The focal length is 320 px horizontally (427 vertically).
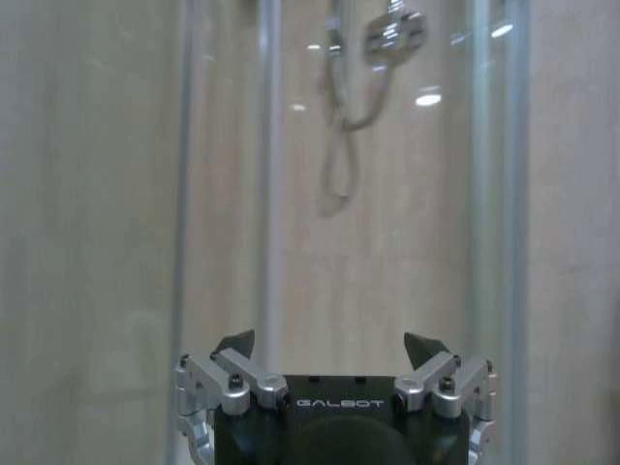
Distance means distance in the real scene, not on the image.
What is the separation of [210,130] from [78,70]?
0.45 meters

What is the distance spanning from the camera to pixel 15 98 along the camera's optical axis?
1.670ft

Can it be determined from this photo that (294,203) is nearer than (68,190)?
No

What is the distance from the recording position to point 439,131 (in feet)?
3.41

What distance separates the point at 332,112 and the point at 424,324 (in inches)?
24.29

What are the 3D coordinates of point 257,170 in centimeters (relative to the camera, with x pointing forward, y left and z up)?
(115.9, 20.9, 18.2)

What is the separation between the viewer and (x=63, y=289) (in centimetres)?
52.9

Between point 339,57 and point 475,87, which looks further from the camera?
point 339,57

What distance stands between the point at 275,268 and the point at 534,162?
86.5cm

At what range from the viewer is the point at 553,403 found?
0.91 meters

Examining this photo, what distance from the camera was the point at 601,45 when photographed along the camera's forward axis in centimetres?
94.0

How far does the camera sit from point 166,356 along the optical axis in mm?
778

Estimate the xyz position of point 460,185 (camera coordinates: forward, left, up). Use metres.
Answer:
(1.010, -0.468, 0.125)

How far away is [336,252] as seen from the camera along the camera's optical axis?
3.528 ft

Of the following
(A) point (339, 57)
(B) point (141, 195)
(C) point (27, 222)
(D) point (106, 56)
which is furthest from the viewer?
(A) point (339, 57)

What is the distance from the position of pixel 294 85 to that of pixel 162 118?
0.52 meters

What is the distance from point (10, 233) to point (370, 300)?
34.32 inches

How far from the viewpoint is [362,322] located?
1036 millimetres

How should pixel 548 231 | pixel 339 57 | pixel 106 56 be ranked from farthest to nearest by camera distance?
pixel 339 57, pixel 548 231, pixel 106 56

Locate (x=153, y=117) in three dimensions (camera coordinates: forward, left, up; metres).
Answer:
(0.740, 0.378, 0.211)

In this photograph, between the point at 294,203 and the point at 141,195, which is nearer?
the point at 141,195

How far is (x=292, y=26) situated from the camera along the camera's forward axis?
3.842 feet

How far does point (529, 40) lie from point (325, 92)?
65.7cm
